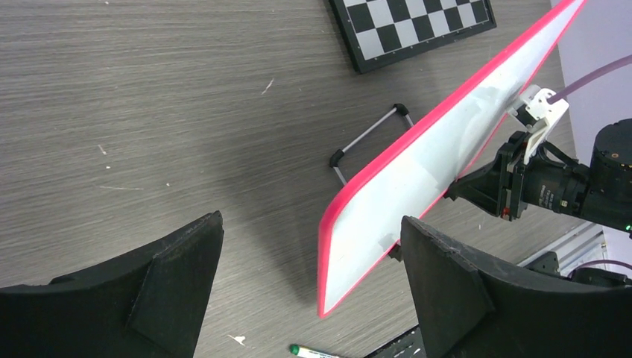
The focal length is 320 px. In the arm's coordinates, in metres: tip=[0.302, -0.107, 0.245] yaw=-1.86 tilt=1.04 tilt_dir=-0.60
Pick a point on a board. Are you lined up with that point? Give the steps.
Board: pixel (393, 29)
Where the gripper would land, going straight down: (218, 214)
Gap right in the picture ~ 0.226 m
Gap up in the picture ~ 0.256 m
Picture right, in the arm's axes = (cos(yaw), sin(yaw)) = (cos(-1.86), sin(-1.86)) = (-0.285, -0.958)
Picture up, in the arm's axes = (-sin(yaw), cos(yaw)) = (0.958, -0.285)
Move = gap right * picture right + gap up * picture up = 0.226 * (-0.285, -0.958) + 0.256 * (0.958, -0.285) = (0.181, -0.289) m
New position = tip + move = (0.302, -0.107) + (0.181, -0.289) = (0.483, -0.396) m
Distance to move = sqrt(0.181**2 + (-0.289)**2) = 0.341 m
Lined up (within 0.02 m)? 0.341 >= 0.02, so no
